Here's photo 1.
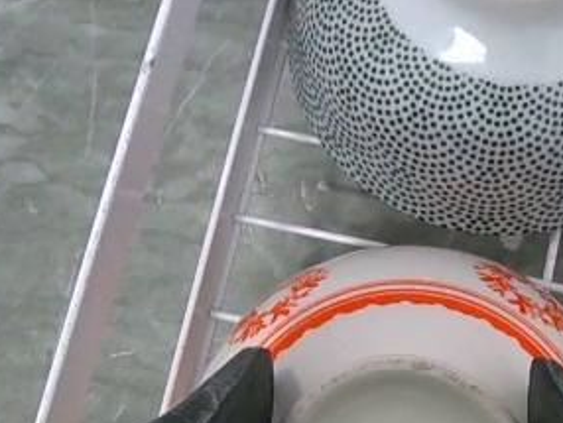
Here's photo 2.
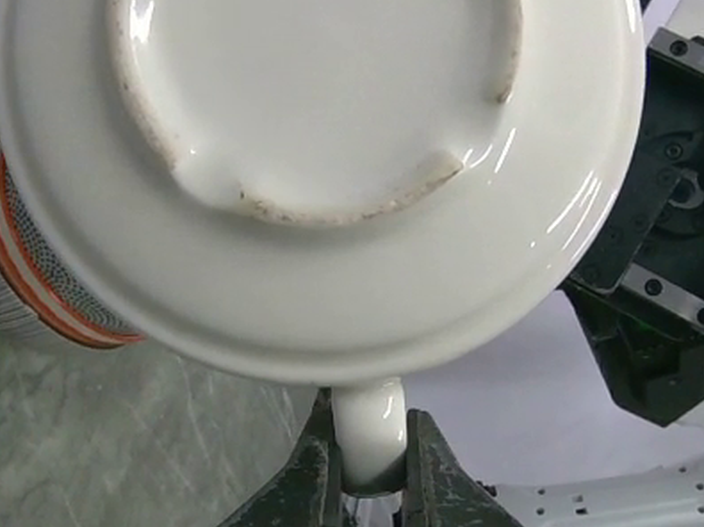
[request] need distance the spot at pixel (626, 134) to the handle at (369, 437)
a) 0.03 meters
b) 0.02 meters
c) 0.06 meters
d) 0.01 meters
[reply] c
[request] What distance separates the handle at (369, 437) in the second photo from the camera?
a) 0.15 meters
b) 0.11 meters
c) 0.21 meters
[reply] b
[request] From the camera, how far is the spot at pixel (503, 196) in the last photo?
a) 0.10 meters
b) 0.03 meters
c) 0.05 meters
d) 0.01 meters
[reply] a
